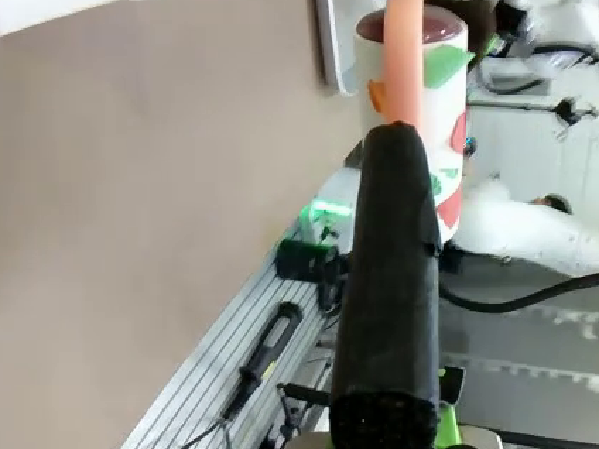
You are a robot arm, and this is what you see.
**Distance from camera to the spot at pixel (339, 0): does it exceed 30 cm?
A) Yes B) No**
A

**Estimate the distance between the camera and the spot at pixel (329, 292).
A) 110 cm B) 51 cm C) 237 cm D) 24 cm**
A

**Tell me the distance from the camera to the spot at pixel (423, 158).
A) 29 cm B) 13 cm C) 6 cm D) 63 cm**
B

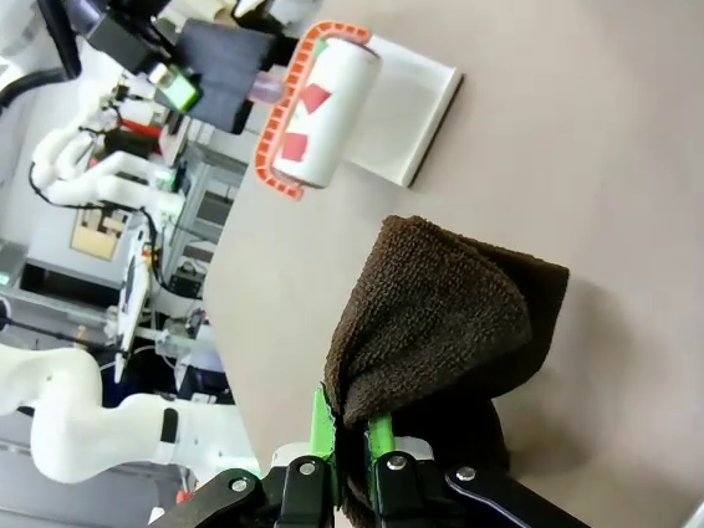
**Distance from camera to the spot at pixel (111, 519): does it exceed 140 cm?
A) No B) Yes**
B

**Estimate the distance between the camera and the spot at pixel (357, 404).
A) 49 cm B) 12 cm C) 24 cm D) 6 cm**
B

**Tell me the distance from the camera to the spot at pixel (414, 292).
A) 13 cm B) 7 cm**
A

